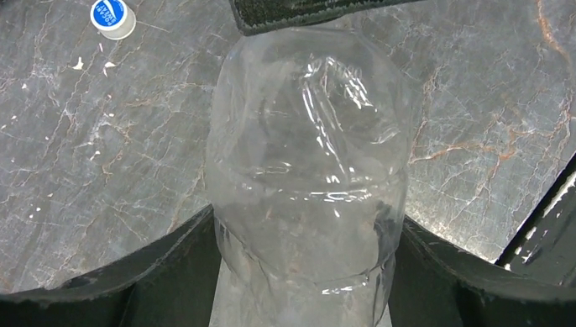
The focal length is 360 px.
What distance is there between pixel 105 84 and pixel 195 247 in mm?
241

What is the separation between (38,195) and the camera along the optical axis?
286 mm

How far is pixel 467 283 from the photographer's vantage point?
0.072 meters

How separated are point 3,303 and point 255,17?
0.065 metres

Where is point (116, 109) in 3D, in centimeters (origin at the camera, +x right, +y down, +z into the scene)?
(-13.6, -4.2, 29.4)

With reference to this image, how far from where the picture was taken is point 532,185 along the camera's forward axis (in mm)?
267

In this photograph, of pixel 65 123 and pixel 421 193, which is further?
pixel 65 123

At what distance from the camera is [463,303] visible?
0.225 ft

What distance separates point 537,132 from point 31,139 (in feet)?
1.305

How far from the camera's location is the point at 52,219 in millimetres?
283

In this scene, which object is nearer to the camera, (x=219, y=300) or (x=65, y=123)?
(x=219, y=300)

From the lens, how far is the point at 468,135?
0.276 metres

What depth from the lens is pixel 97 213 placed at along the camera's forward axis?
0.923ft

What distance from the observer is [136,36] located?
303 mm

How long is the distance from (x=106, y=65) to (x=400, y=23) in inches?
9.49

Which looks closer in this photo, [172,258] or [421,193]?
[172,258]

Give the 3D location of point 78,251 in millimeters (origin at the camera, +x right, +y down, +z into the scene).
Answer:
(-157, 66, 278)

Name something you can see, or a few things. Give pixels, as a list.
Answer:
- clear bottle (306, 150)
